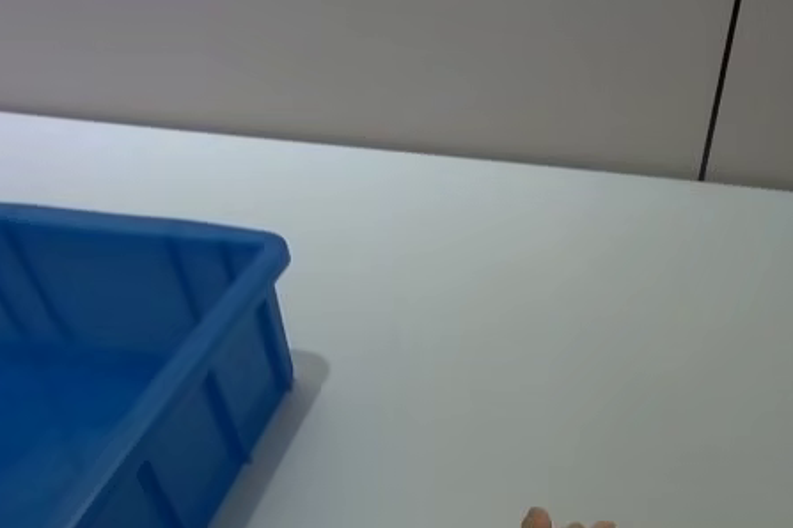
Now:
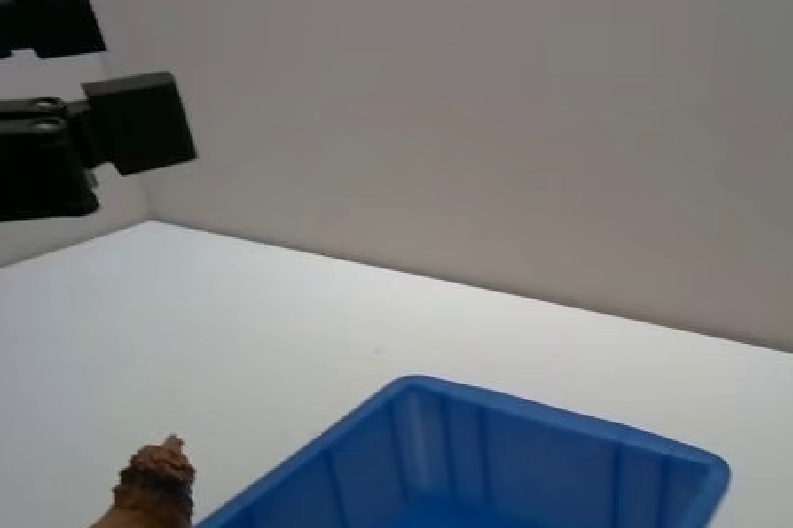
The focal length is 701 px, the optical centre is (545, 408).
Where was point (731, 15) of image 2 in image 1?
out of view
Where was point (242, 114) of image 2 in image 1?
out of view
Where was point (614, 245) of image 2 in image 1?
[204, 51]
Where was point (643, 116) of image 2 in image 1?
out of view
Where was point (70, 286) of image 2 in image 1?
out of view
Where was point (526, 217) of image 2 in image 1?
[88, 22]
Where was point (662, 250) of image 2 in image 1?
[258, 53]
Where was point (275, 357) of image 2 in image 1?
out of view
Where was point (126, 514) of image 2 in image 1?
out of view
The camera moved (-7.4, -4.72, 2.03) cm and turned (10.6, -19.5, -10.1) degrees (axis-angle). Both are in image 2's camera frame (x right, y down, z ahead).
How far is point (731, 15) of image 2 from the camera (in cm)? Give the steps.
In image 1: out of view, so can't triangulate
Depth by eye ≈ 44.0 cm
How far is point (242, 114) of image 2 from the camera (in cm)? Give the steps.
In image 1: out of view, so can't triangulate
Depth by eye ≈ 66.9 cm
